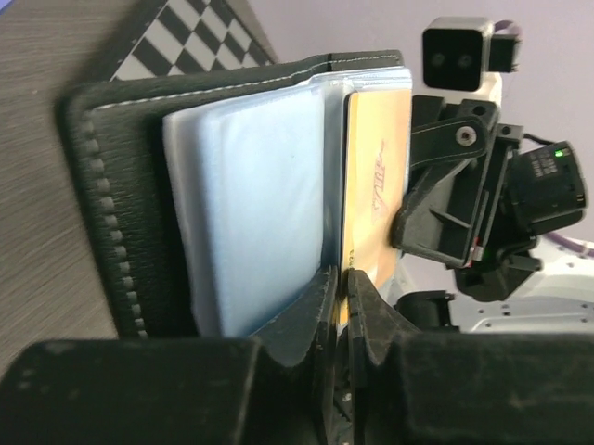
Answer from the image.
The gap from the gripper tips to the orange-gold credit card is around 6.1 cm.
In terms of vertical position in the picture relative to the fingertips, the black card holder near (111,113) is further up.
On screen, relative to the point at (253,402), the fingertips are higher.
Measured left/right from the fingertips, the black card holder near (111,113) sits 3.8 cm to the left.
